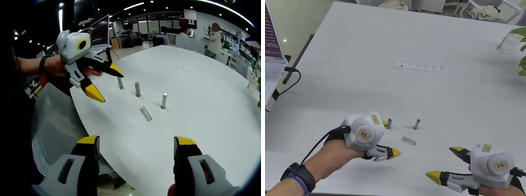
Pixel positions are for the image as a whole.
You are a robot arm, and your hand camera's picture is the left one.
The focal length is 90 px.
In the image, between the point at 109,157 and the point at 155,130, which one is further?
the point at 155,130

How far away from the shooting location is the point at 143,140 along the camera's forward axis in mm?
206

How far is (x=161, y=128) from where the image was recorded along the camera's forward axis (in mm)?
220

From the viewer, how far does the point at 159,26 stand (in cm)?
390.9

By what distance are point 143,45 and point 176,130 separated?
5.13 m

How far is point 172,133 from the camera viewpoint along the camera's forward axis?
0.665 feet

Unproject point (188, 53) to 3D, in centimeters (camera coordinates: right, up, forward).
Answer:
(56.9, 44.4, 66.0)

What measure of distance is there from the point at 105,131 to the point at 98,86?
0.878ft

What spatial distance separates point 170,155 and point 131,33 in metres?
5.82

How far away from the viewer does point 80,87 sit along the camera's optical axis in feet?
0.56

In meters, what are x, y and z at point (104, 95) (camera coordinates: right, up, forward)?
(-0.112, 0.012, 0.371)

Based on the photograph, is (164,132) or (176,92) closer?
(164,132)

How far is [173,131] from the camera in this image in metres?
0.21

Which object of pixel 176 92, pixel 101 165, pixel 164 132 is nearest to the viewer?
pixel 101 165

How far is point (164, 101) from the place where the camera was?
9.65 inches

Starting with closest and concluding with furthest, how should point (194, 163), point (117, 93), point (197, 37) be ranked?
point (194, 163) < point (117, 93) < point (197, 37)

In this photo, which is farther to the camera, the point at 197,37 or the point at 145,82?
the point at 197,37

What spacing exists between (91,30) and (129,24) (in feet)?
16.84

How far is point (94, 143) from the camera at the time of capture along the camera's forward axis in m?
0.07

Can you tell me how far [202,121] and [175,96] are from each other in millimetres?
137

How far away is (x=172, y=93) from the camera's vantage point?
0.31 meters

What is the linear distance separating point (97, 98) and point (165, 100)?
183 millimetres

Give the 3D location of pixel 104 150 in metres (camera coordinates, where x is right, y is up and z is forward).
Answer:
(-0.071, -0.140, 0.200)
